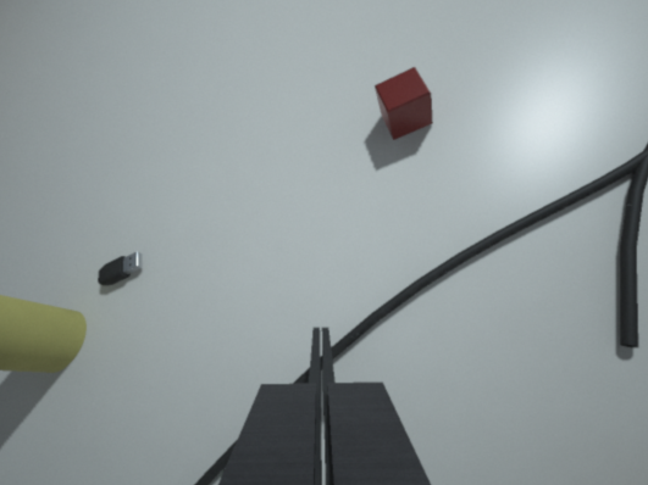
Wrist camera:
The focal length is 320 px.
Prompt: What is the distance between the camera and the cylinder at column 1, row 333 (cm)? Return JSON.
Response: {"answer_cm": 17.3}

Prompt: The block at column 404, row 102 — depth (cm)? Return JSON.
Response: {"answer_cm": 17.2}

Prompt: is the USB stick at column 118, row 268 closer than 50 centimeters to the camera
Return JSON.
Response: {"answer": true}

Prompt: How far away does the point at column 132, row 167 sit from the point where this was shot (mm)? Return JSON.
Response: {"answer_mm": 275}

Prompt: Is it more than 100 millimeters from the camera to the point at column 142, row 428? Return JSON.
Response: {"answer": true}

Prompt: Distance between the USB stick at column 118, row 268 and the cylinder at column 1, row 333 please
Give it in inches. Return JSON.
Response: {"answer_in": 2.6}

